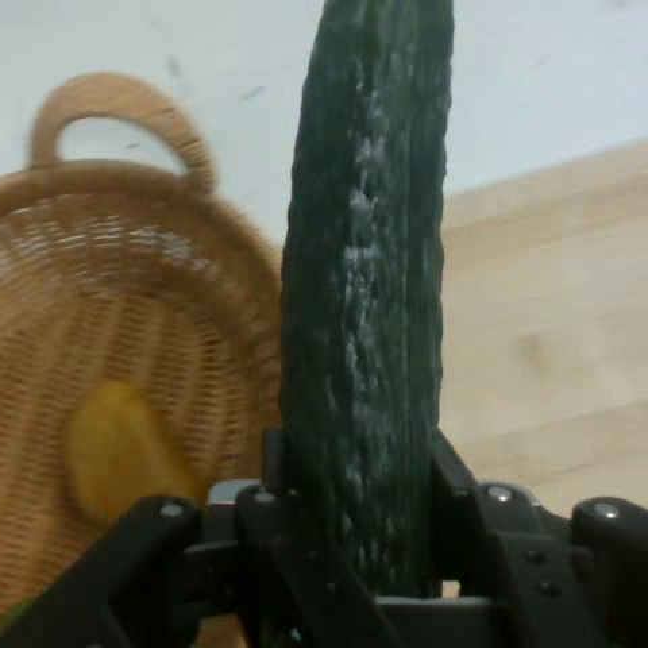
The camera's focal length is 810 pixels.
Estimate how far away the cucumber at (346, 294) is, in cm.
15.5
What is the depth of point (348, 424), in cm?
14.6
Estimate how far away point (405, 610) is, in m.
0.109
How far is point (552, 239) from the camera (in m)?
0.444
